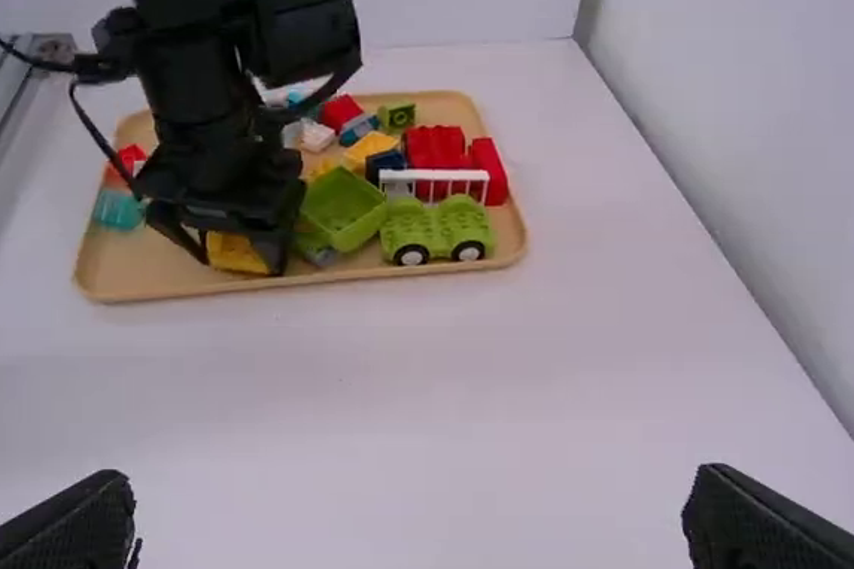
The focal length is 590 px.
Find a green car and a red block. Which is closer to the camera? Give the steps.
Green car: at (419, 234), depth ≈ 48.5 cm
Red block: at (486, 160), depth ≈ 54.1 cm
Compare the depths: 48.5 < 54.1
Closer to the camera: green car
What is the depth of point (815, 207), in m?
0.448
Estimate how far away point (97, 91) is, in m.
0.665
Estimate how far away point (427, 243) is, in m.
0.482
